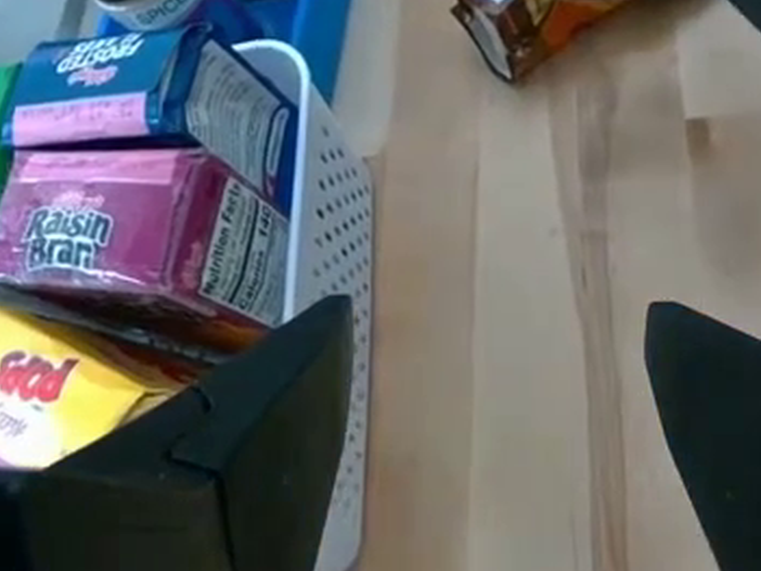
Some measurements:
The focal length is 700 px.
Prompt: Tell me the sideways offset of the white bin @ (326,272) relative to the end effector. Measure in metres.
Response: With respect to the gripper tips, the lateral displacement of the white bin @ (326,272) is 0.049 m left.

Prompt: For this image, determine the depth of the white bin @ (326,272). Measure in metres.
Response: The white bin @ (326,272) has a depth from the camera of 0.244 m.

